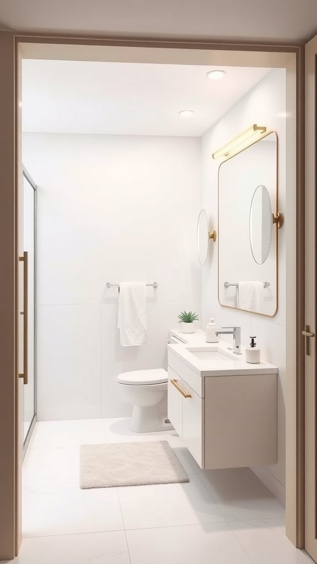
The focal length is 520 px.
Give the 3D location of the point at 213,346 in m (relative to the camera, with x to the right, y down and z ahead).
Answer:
(0.38, 0.44, 3.60)

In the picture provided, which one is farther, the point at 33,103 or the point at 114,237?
the point at 114,237

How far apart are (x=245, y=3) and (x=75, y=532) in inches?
96.1

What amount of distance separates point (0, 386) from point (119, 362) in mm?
2413

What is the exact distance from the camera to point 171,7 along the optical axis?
200 centimetres

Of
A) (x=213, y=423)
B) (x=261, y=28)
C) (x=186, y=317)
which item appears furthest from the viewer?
(x=186, y=317)

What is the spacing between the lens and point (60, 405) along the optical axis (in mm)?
4496

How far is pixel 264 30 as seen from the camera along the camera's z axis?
220 centimetres

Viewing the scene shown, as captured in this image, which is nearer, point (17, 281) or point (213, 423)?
point (17, 281)

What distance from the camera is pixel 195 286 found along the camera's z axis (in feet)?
15.4

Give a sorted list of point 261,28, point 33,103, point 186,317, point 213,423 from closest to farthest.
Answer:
1. point 261,28
2. point 213,423
3. point 33,103
4. point 186,317

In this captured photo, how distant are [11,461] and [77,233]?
257 cm

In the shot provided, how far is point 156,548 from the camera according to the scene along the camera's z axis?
238cm

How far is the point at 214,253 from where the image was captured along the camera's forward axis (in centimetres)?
417

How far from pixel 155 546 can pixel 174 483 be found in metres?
0.72

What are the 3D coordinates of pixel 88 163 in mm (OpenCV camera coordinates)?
(-599, -1020, 4512)

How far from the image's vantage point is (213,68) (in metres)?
3.06

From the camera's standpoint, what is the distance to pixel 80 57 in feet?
7.66

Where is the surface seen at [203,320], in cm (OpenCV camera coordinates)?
(40, 34, 461)

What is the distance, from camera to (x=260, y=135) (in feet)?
10.4

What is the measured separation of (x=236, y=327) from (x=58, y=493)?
56.5 inches

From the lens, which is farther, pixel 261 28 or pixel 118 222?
pixel 118 222

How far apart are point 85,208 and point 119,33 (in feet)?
7.89
